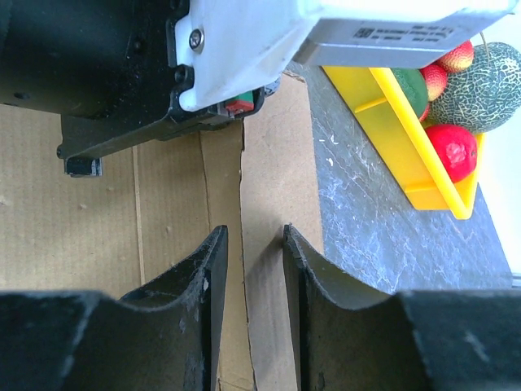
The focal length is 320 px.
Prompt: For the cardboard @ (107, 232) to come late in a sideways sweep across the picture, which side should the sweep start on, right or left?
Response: right

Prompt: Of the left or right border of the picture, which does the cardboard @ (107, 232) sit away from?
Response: right

